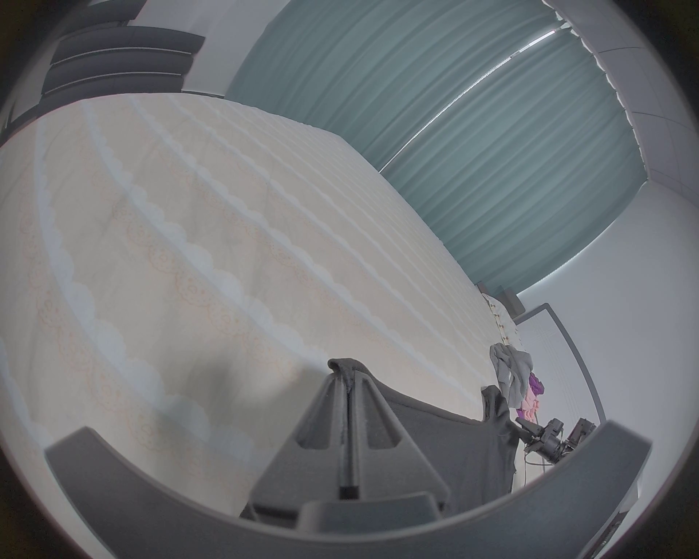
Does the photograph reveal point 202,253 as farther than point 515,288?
No

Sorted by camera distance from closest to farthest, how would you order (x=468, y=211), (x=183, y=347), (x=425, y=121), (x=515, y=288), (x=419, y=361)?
(x=183, y=347) → (x=419, y=361) → (x=425, y=121) → (x=468, y=211) → (x=515, y=288)

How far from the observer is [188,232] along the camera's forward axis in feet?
0.372

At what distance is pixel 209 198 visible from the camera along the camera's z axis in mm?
142

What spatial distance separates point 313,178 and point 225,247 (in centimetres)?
25.2

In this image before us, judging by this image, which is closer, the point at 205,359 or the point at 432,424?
the point at 205,359

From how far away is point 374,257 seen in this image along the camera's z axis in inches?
11.75

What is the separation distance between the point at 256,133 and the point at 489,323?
3.835ft

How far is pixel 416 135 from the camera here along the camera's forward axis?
44.00 inches

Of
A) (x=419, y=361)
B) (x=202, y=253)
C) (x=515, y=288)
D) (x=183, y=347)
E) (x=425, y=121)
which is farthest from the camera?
(x=515, y=288)

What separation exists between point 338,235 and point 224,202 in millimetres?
152

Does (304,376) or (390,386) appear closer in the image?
(304,376)

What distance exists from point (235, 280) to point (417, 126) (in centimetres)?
157.8

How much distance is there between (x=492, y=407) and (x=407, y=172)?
1.477 metres

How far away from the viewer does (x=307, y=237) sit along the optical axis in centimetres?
21.1

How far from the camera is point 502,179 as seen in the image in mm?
1080

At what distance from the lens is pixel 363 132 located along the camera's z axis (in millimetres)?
1198

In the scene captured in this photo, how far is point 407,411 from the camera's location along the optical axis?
15.7 centimetres

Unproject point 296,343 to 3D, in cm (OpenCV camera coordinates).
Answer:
(-3.9, 4.7, 13.4)

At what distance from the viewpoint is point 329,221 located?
266 millimetres

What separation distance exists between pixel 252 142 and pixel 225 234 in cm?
22.9

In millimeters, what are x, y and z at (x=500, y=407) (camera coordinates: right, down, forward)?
(358, 300, 312)

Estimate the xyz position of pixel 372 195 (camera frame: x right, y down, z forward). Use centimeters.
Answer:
(7.4, -26.3, 55.4)
